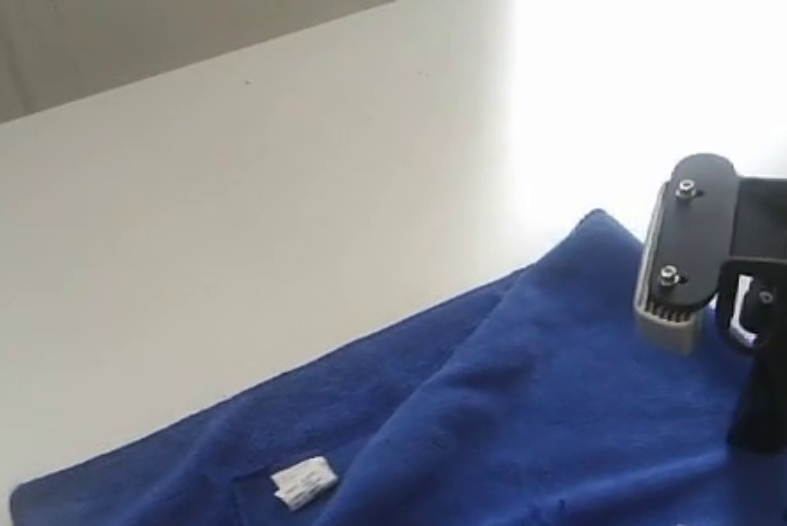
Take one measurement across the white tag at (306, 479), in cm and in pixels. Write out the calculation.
Physical span ~ 2.8 cm
Opposite edges: (277, 497), (329, 466)
Apparent span = sqrt((329 - 277)**2 + (497 - 466)**2) = 61 px
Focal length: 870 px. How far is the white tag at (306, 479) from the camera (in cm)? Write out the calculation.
Depth = focal length * physical span / apparent span = 870 * 2.8 / 61 = 39.9 cm
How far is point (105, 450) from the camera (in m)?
0.419
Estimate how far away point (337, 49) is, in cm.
68.1
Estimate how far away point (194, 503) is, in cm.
39.8
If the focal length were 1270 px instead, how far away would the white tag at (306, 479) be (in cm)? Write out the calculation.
Depth = focal length * physical span / apparent span = 1270 * 2.8 / 61 = 58.3 cm
